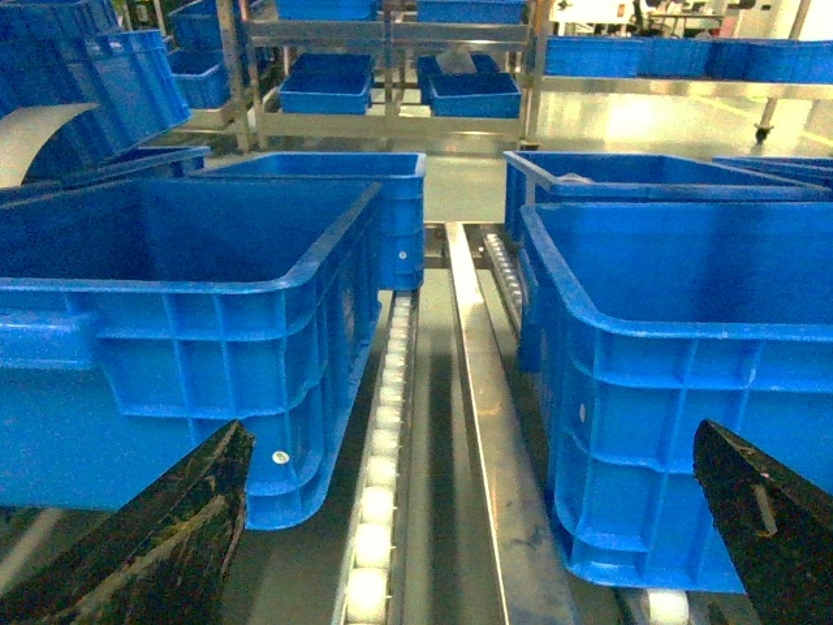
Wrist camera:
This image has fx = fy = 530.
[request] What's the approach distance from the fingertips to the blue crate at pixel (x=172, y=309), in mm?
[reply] 155 millimeters
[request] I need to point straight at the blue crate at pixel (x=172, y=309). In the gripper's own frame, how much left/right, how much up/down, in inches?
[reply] left by 5.3 inches; down by 2.2 inches
